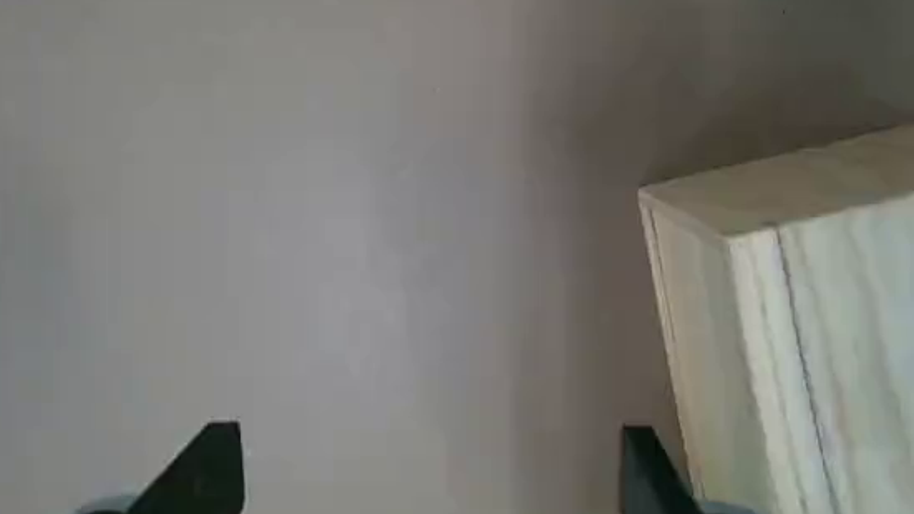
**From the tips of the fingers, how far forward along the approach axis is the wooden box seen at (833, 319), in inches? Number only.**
8.0

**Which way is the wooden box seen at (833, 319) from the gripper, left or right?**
right

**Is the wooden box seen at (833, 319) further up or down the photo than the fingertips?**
up

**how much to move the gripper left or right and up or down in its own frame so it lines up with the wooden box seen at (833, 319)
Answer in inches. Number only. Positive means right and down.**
(8.2, 1.1)

